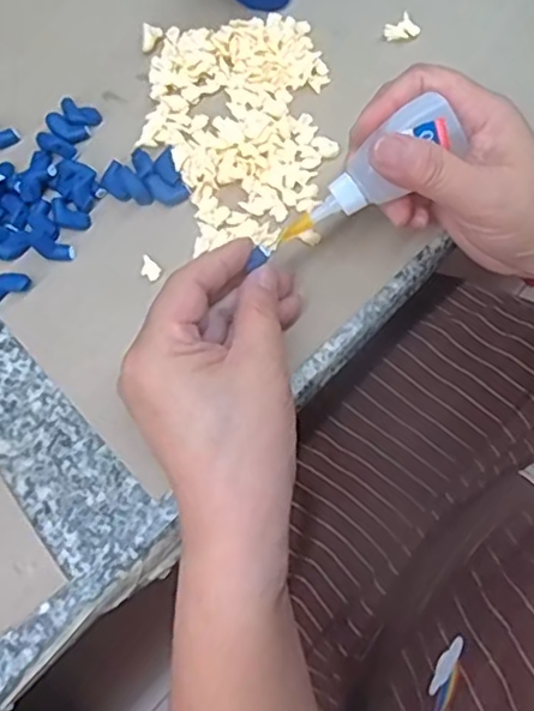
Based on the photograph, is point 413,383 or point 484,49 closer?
point 484,49

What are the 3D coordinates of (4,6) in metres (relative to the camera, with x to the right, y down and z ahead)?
(-0.146, -0.194, 0.385)

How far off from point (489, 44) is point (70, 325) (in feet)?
0.898

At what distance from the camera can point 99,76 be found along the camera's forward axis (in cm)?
37.5

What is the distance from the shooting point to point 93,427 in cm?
34.0

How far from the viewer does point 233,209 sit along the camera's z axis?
0.353m

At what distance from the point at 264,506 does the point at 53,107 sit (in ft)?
0.782

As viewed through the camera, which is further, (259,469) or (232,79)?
(232,79)

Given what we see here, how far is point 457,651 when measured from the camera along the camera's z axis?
0.287m

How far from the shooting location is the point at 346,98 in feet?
1.198

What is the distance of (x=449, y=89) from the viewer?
283mm

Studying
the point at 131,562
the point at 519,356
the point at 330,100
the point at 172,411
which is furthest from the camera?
the point at 519,356

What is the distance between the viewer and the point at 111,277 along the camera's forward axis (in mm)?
351

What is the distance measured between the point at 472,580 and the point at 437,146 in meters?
0.192

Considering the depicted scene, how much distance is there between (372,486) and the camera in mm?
452

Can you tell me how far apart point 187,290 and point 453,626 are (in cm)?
17.6

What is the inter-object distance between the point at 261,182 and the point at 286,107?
0.047 metres

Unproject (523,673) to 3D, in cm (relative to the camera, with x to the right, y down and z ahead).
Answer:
(8.4, 10.2, 23.8)

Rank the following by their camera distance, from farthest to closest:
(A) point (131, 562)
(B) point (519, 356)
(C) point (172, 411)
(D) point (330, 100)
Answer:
1. (B) point (519, 356)
2. (D) point (330, 100)
3. (A) point (131, 562)
4. (C) point (172, 411)

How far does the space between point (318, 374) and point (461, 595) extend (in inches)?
4.52

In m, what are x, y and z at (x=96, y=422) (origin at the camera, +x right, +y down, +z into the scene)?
(-0.077, 0.029, 0.338)

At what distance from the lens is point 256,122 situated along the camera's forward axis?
1.174 feet
